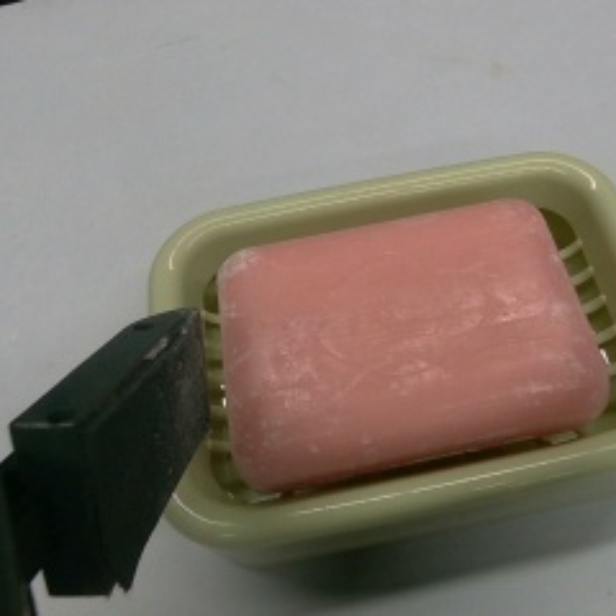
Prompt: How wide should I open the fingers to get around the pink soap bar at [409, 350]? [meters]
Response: Approximately 0.052 meters

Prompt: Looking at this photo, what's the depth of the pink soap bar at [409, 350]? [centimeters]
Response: Approximately 11.2 centimeters

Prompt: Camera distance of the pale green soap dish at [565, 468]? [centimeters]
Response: Approximately 11.2 centimeters

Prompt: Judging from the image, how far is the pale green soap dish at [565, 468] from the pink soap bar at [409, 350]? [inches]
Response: Approximately 1.6 inches

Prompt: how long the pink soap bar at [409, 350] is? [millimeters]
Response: Approximately 73 millimeters

